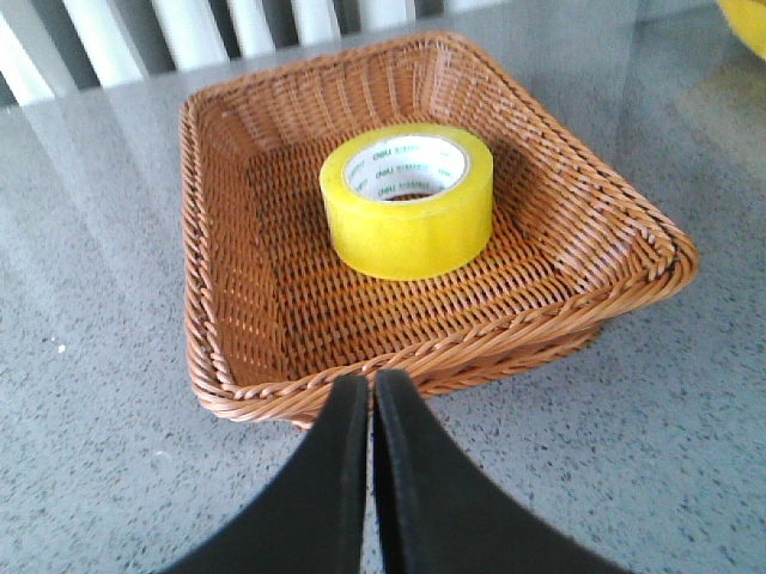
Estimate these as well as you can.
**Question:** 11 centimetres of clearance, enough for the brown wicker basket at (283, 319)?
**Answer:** No.

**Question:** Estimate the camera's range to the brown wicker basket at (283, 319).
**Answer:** 350 millimetres.

